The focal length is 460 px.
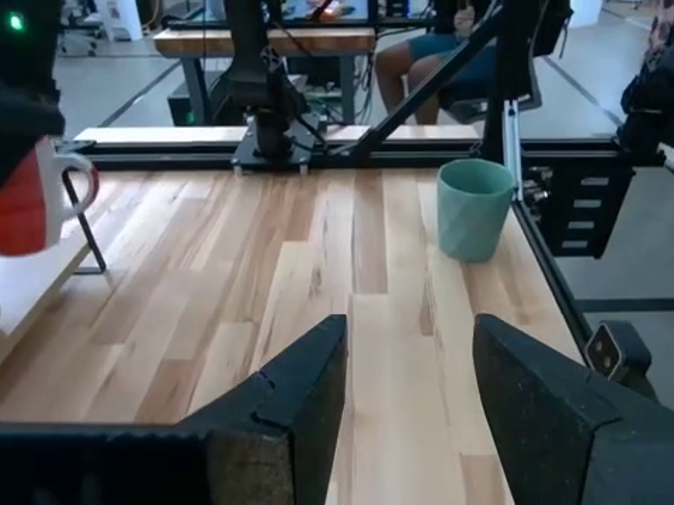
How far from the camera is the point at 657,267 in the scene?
5.989ft

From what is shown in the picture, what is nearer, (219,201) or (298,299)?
(298,299)

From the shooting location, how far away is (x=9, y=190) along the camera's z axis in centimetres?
40.4

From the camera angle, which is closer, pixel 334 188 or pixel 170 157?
pixel 334 188

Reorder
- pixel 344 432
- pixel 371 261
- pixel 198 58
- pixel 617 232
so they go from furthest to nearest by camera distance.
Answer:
pixel 617 232
pixel 198 58
pixel 371 261
pixel 344 432

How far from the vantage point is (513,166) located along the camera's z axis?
0.665 meters

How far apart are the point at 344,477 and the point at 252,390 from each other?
12.33 inches

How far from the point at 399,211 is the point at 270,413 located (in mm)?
597

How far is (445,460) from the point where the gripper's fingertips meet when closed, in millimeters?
287

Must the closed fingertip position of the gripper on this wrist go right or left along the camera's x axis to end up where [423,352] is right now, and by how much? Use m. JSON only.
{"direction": "right", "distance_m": 0.065}

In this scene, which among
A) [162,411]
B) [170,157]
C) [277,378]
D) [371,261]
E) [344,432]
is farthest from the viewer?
[170,157]

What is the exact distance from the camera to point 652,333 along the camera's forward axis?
1532 mm

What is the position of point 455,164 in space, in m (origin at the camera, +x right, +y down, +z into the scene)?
(0.145, -0.107, 0.544)

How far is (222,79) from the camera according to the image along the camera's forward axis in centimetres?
208.8

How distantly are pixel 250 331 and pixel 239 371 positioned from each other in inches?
1.96

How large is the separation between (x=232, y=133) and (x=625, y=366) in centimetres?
77.3

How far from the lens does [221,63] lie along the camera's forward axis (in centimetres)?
206.0

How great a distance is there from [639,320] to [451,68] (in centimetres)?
143.1

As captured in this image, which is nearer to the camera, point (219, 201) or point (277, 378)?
point (277, 378)

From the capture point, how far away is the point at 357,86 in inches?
76.71

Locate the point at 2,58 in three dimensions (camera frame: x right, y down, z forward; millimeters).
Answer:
(-234, -137, 339)

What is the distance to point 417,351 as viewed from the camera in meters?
0.437

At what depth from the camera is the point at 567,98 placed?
3459mm

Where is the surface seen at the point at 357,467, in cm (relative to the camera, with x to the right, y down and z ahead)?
(1.6, 16.7, 34.9)

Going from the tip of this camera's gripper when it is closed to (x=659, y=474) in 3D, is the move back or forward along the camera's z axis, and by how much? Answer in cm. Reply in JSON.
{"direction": "back", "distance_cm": 6.3}

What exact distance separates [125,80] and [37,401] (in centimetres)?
465.7

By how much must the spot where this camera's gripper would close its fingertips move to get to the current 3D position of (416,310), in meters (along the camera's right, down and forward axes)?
(0.066, 0.042, 0.374)
